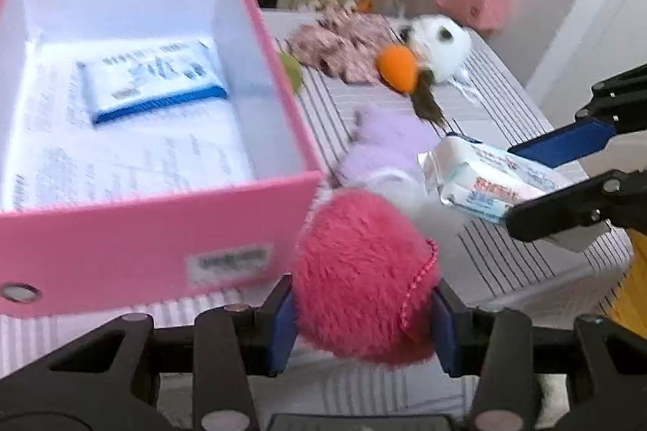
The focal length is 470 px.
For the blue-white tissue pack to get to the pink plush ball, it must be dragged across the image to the right.
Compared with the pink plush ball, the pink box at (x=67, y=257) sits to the left in the photo.
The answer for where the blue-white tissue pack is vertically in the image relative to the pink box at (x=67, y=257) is up.
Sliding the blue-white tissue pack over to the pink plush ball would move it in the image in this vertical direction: down.
